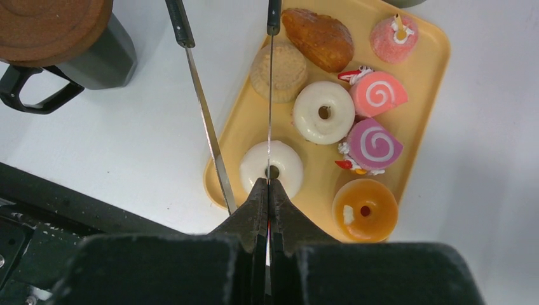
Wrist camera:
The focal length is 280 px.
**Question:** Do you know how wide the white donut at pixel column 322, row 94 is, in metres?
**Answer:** Best guess: 0.067 metres.

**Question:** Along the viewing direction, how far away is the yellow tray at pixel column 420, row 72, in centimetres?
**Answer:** The yellow tray at pixel column 420, row 72 sits about 34.7 centimetres away.

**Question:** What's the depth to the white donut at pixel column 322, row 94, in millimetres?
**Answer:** Roughly 295 millimetres.

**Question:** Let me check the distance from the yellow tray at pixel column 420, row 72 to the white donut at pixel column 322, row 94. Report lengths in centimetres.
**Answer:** My estimate is 15.0 centimetres.

